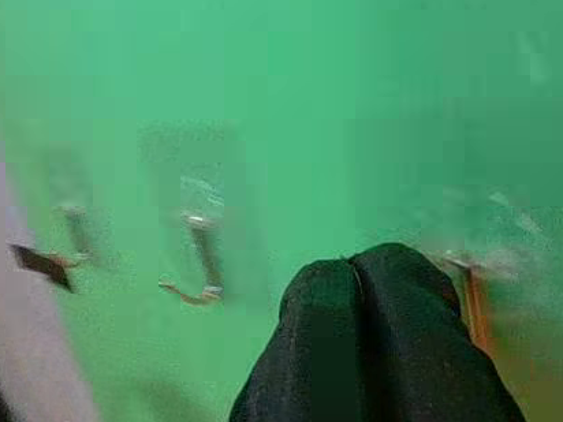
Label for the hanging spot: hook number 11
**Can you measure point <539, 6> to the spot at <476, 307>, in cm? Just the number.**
5.4

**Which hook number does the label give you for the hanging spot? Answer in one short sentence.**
The label gives hook number 11.

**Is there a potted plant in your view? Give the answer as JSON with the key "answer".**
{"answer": "no"}

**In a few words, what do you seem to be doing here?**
Handling something at wall hooks

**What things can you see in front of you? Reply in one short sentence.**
I can see a green surface with hooks on clear backings, a small dark flat piece at the left, an orange-brown strip at the right, and my dark gripper fingers.

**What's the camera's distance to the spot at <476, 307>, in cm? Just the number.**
10.3

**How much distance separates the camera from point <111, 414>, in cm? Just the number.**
32.5

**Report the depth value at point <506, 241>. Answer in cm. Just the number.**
9.2

